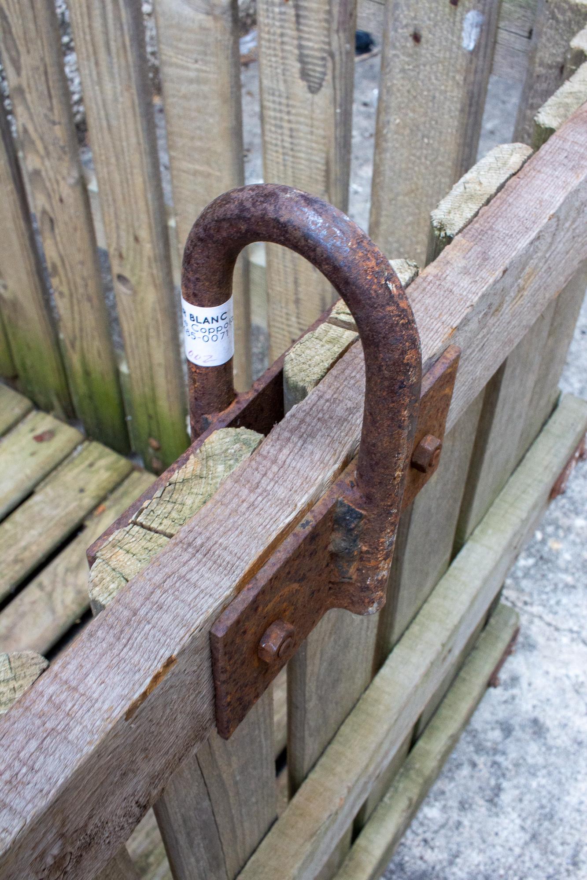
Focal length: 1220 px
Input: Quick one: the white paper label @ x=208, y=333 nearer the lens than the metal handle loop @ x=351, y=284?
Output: no
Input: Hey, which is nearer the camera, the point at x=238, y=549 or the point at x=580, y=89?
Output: point at x=238, y=549
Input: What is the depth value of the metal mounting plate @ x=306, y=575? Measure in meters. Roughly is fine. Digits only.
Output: 0.72
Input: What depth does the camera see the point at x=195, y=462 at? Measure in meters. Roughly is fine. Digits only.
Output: 0.73
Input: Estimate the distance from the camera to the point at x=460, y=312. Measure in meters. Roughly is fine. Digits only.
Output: 0.80
